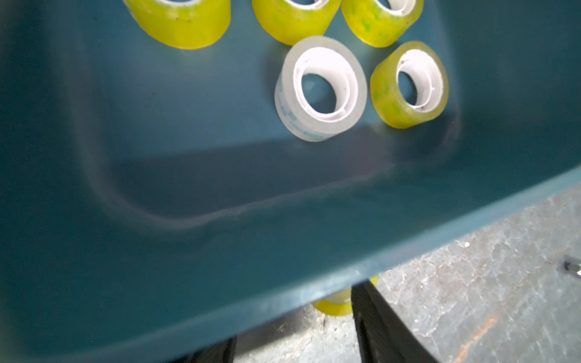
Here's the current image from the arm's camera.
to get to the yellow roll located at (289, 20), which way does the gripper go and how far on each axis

2 mm to the left / 108 mm up / 66 mm forward.

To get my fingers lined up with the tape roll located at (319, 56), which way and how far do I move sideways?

14 mm to the right.

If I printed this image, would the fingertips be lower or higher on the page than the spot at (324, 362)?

Higher.

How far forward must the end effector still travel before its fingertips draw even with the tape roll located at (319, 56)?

Approx. 59 mm.

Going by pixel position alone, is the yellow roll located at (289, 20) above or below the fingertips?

Above.

